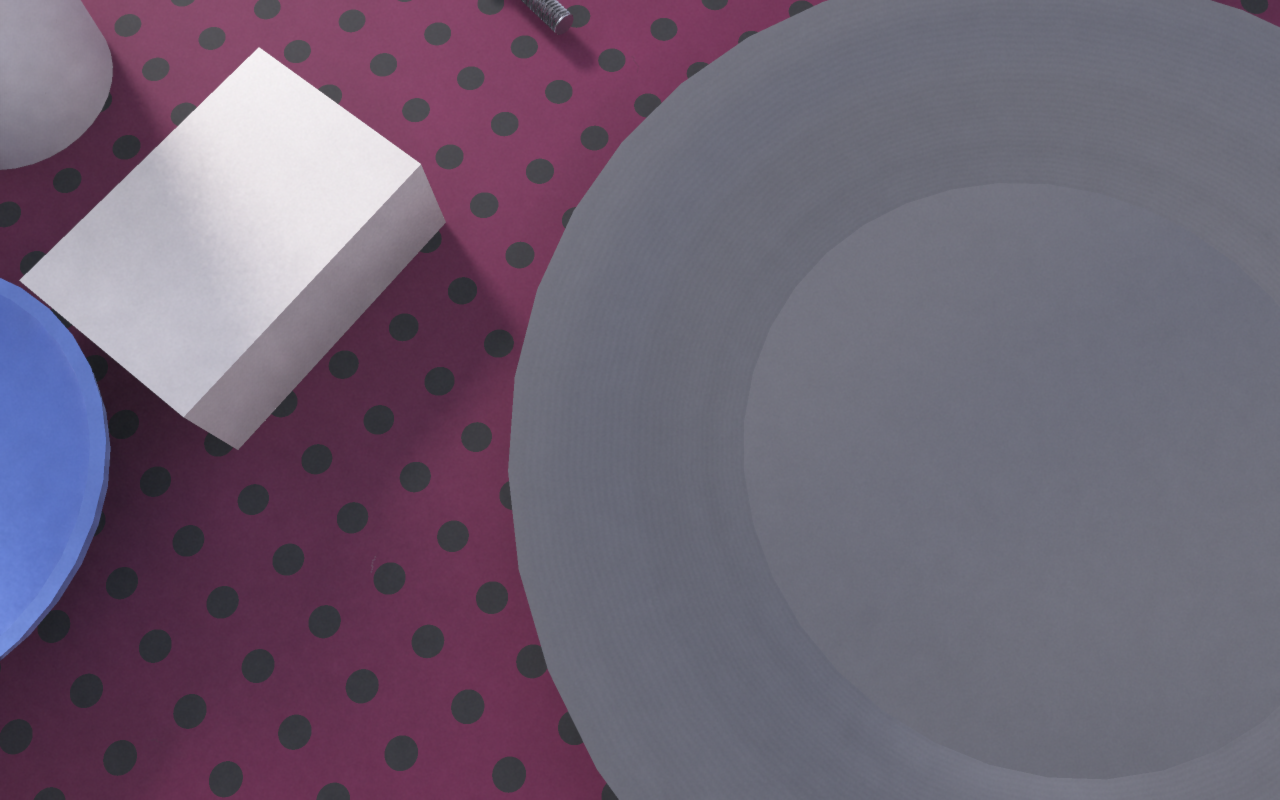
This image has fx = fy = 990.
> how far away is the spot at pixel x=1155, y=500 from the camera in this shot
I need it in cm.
20.4 cm.
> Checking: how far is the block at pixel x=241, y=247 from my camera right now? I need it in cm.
19.9 cm.
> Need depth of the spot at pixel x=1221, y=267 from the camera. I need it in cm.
21.9 cm.
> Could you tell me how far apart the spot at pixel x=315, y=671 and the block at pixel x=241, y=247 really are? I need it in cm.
8.7 cm.
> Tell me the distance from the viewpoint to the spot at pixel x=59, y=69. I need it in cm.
21.9 cm.
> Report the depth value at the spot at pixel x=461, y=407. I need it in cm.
21.6 cm.
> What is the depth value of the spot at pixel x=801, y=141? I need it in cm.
22.1 cm.
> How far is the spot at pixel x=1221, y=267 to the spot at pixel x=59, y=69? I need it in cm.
26.1 cm.
